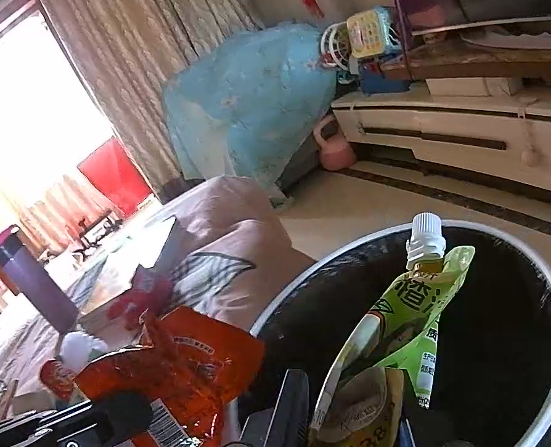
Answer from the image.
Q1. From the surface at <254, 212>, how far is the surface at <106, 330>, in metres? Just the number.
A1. 0.300

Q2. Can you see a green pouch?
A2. Yes.

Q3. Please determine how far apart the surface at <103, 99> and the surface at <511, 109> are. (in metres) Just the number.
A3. 2.002

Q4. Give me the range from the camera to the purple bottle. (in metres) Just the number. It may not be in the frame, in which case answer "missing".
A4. 0.509

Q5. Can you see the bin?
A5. Yes.

